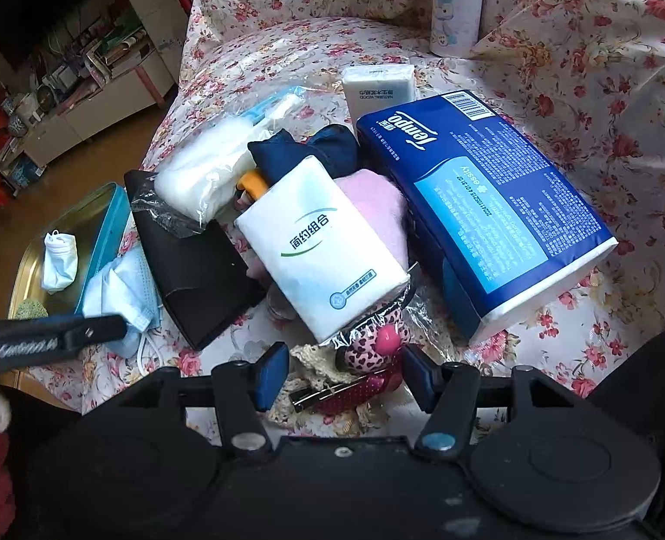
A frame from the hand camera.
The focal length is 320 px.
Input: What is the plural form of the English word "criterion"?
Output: The plural form of "criterion" is "criteria".
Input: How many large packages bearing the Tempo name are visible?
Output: There is one large package bearing the Tempo name.
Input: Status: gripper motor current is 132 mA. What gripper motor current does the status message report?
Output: The reported gripper motor current is 132 mA.
Input: Looking at this photo, what's the depth of the pink cloth at (381, 210)?
Output: It's about 17.6 centimetres away.
Input: Depth-wise, which is further back, pixel (146, 78) or the spot at (371, 334)?
Output: Farther: pixel (146, 78)
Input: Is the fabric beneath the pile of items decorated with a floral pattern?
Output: Yes, the fabric has a floral pattern.
Input: What distance is there between the white tissue pack at (320, 245) and the spot at (371, 334)?
Output: That's roughly 4.6 centimetres.
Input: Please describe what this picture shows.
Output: The picture shows a black gripper in front of a cluttered pile of tissue packs, plastic-wrapped items and fabric pieces on a flower-patterned cover, with a tray and a cluttered cabinet to the left.
Input: Along the viewing direction, how far away is pixel (334, 64)?
Output: The camera is 37.6 centimetres from pixel (334, 64).
